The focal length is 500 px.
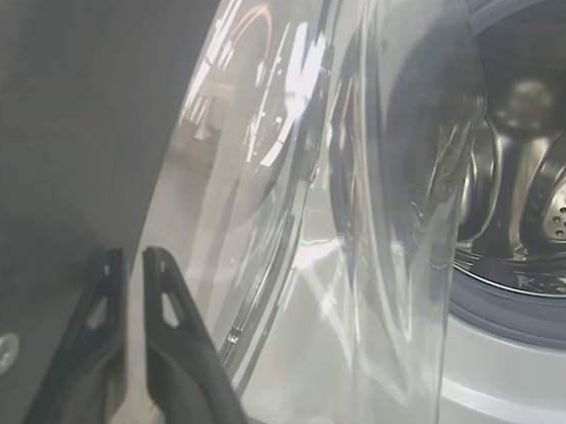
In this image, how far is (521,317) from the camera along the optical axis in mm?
527

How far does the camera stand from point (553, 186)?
81.1cm

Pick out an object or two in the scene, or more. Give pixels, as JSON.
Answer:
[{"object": "clear glass bowl", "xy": [310, 172]}]

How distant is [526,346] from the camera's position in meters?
0.54

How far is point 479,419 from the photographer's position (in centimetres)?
55.0

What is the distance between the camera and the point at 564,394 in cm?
54.0

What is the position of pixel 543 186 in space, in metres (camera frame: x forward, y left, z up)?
(0.813, -0.358, 0.036)

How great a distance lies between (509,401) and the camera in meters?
0.55

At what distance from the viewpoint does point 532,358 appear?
1.763 ft

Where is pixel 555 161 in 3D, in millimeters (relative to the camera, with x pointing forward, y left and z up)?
(800, -368, 70)

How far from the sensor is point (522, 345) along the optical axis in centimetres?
53.7
